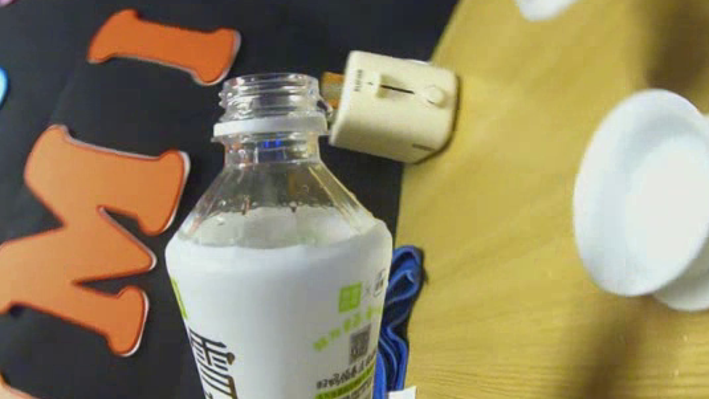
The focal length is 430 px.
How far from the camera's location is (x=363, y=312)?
87mm

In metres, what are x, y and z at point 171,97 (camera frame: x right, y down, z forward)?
(-0.299, -0.201, 0.645)

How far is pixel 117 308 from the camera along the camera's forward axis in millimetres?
530

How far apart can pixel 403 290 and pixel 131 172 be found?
470 millimetres

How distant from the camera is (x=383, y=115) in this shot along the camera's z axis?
55.9cm

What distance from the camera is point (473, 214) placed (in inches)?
18.24

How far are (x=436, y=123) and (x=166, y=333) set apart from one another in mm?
510

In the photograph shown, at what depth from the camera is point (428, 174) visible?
679 mm

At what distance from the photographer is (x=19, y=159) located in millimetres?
573

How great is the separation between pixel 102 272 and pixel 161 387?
0.710 ft

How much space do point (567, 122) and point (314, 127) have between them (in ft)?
0.977

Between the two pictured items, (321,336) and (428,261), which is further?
(428,261)

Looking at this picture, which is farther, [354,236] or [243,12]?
[243,12]

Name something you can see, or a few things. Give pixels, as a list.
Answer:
- water bottle (281, 333)

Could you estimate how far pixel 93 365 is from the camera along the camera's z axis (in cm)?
49.1

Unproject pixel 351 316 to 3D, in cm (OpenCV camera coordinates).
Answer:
(0.0, 2.7, 8.4)

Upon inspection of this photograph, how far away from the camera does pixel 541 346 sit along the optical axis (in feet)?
0.806

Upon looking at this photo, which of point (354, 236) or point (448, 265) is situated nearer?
point (354, 236)
